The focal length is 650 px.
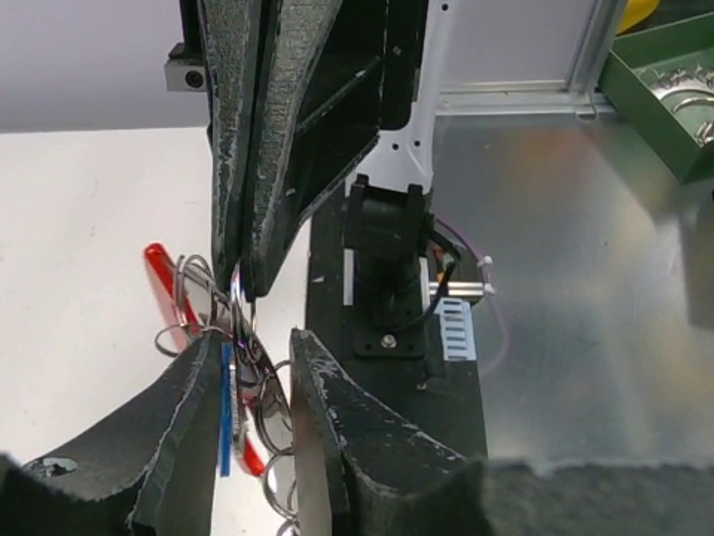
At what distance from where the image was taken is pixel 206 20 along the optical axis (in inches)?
5.53

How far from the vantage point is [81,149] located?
81.7 cm

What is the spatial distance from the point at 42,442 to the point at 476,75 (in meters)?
0.668

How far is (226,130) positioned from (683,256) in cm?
68.1

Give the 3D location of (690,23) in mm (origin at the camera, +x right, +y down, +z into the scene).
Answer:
(408, -302, 855)

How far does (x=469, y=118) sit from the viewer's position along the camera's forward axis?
2.770ft

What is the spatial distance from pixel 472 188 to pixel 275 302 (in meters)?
0.271

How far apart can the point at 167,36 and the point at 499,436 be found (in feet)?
1.962

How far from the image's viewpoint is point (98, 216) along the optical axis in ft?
2.453

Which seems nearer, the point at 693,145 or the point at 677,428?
the point at 677,428

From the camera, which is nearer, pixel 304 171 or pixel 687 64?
pixel 304 171

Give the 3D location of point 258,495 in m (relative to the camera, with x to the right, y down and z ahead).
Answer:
(-0.087, 0.198, 0.557)

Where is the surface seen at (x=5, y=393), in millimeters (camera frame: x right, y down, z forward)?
(-355, 127, 608)

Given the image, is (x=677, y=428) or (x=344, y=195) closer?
(x=677, y=428)

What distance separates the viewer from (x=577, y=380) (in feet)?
2.073

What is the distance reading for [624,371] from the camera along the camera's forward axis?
0.638 meters

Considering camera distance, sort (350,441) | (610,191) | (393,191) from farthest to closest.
(610,191), (393,191), (350,441)

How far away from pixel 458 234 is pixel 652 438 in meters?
0.269

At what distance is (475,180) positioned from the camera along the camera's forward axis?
0.781 m

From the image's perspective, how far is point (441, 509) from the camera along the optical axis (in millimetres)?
34

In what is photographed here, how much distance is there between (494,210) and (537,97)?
200 millimetres

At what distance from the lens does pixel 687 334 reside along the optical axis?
0.663m

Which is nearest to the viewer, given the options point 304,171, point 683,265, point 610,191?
point 304,171
